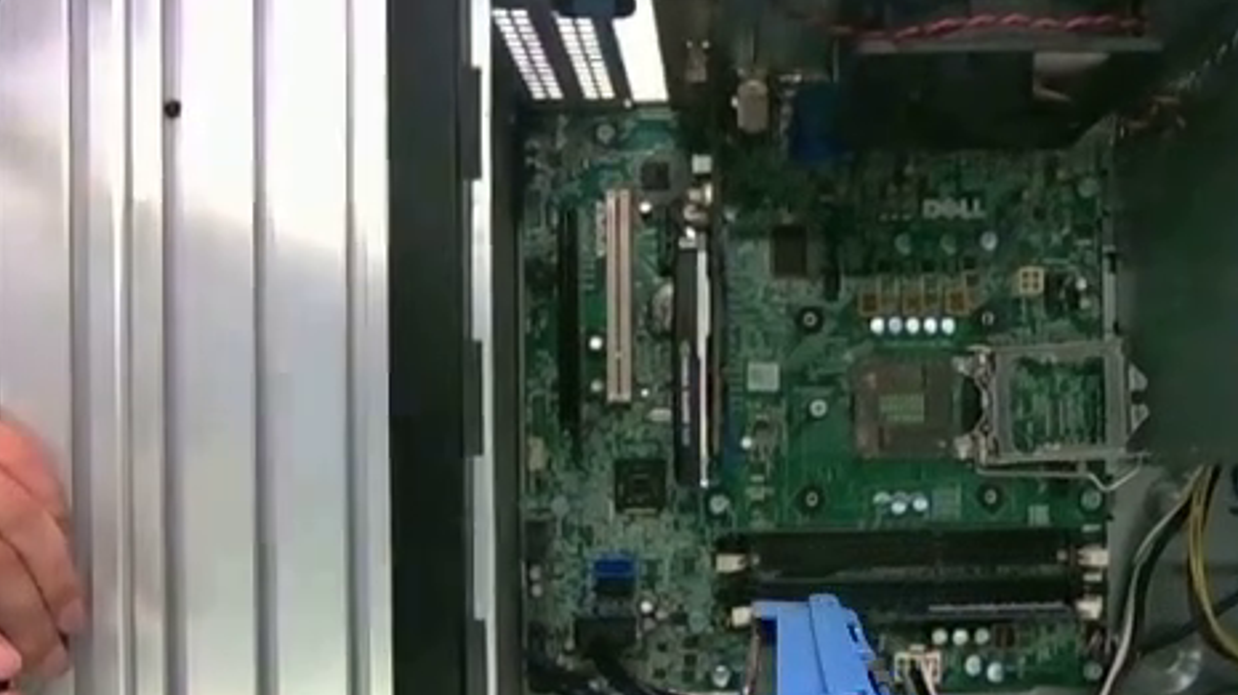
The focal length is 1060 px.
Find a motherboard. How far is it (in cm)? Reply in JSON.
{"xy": [829, 376], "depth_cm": 44.5}
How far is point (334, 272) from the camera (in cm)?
46.0
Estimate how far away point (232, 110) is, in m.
0.460
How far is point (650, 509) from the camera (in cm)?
44.1
